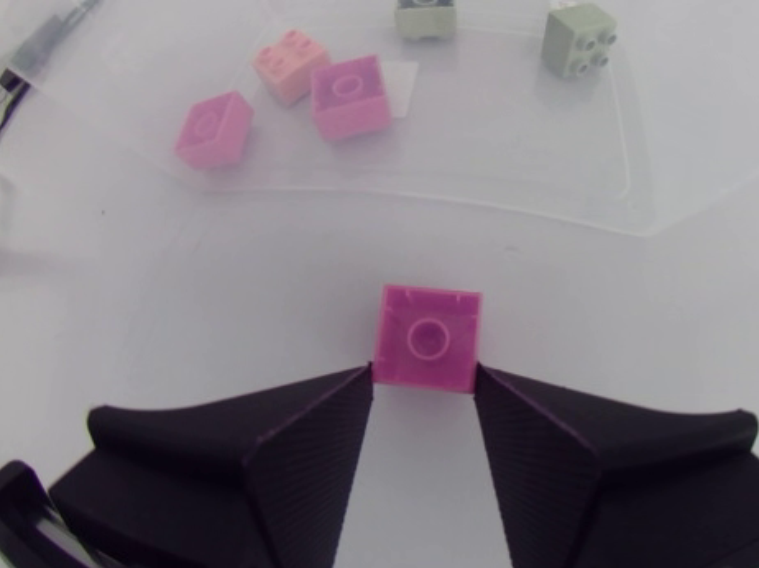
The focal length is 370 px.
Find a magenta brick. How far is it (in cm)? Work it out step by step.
Pixel: (429, 335)
Edges: (376, 332), (477, 344)
Apparent size = √((477 − 376)² + (344 − 332)²) = 102 px
Real size ≈ 3.0 cm
Depth = focal length × real size ÷ apparent size = 370 × 3.0 ÷ 102 = 10.9 cm
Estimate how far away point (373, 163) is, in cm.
15.7
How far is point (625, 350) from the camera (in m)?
0.128
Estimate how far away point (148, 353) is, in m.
0.141
